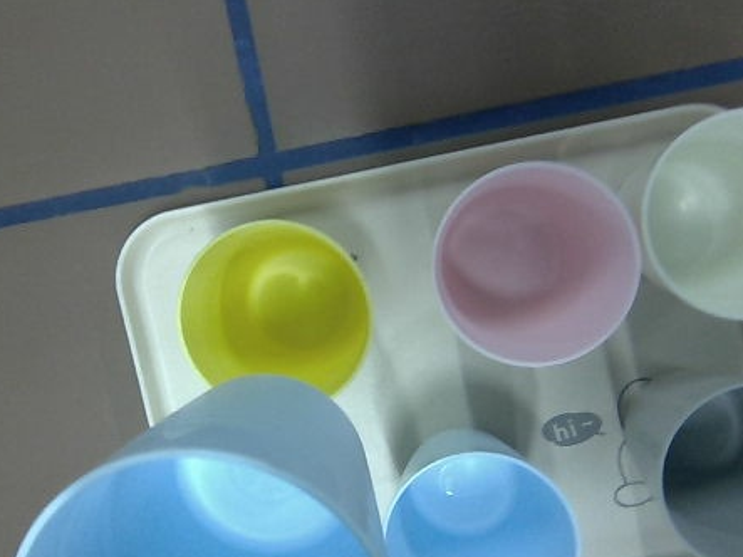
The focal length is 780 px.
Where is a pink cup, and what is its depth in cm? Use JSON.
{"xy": [535, 249], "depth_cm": 33.9}
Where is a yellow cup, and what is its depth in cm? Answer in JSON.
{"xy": [275, 299], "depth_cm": 34.7}
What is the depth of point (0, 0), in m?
0.365
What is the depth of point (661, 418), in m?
0.309
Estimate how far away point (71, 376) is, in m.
0.386
